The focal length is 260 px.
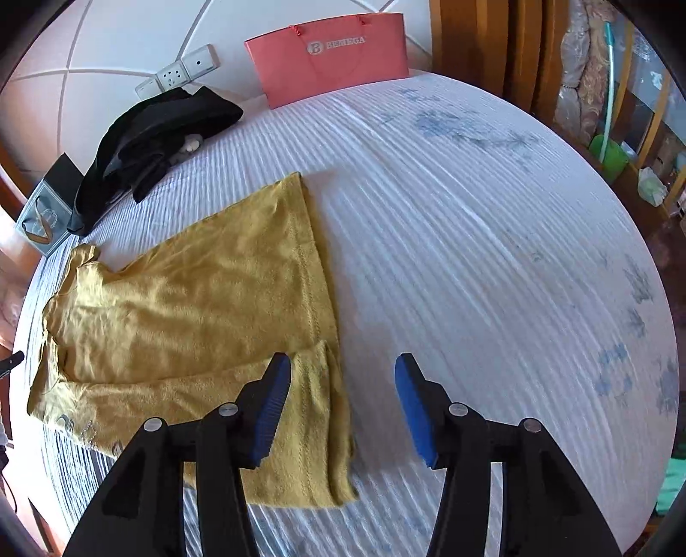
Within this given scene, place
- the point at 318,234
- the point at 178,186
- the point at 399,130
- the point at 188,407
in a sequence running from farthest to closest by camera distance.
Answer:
the point at 178,186
the point at 399,130
the point at 318,234
the point at 188,407

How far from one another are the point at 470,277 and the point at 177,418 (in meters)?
0.239

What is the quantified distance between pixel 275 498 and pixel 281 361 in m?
0.096

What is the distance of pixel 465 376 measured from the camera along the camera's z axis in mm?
143

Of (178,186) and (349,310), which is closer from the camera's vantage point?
(349,310)

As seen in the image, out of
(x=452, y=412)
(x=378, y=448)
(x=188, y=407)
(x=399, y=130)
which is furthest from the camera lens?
(x=399, y=130)

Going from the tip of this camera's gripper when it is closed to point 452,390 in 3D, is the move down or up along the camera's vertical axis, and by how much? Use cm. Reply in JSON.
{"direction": "down", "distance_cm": 2.4}

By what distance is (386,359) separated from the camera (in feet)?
0.517

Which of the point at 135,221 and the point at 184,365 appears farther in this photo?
the point at 135,221

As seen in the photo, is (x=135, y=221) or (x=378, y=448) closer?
(x=378, y=448)

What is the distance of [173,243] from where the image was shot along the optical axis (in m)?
0.242

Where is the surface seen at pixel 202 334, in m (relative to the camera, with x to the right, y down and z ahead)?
(-0.107, 0.035, 0.182)

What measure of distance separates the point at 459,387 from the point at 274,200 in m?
0.215

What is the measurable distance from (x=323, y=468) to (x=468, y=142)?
1.104 feet

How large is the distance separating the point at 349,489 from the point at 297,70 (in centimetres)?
53.0

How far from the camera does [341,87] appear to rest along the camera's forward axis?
0.374 m

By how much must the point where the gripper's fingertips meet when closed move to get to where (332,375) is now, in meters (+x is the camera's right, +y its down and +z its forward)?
(-0.006, 0.014, 0.018)

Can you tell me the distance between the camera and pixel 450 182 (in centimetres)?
21.9

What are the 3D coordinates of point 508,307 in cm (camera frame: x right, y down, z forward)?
(11.6, 1.3, 15.6)

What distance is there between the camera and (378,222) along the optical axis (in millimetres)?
208

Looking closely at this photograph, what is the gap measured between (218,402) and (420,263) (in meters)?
0.174

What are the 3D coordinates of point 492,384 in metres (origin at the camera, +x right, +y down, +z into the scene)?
(0.094, 0.059, 0.136)

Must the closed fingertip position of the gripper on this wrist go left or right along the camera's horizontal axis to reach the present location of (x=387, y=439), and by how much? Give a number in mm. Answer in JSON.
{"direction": "right", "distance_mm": 26}

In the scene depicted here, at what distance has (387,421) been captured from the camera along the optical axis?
0.457 ft

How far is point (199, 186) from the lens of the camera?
0.293 m

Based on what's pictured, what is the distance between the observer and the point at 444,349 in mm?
153

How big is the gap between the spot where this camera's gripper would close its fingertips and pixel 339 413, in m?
0.034
